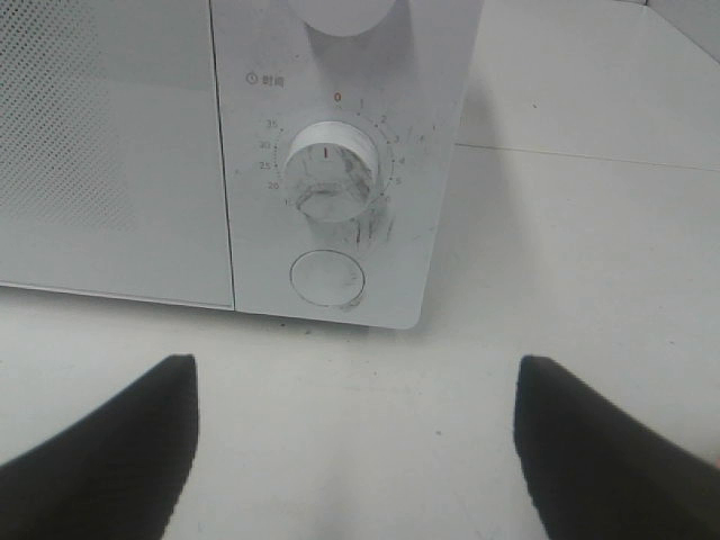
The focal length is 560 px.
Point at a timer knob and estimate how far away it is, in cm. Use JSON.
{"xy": [330, 168], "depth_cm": 21.2}
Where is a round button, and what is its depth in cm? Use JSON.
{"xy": [327, 278], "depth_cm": 26.8}
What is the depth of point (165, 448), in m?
0.098
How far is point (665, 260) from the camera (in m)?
0.382
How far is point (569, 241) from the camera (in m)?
0.391
